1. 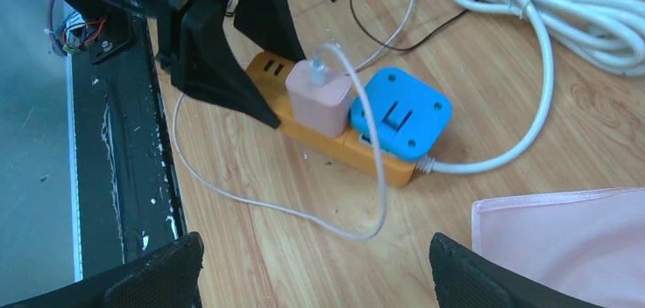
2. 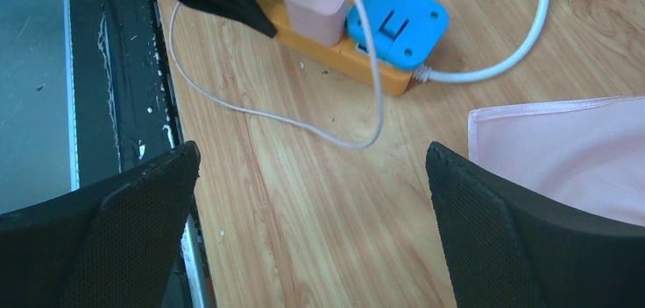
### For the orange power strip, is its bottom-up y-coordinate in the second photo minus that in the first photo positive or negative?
positive

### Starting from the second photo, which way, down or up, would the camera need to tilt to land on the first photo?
up

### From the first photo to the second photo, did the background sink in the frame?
no

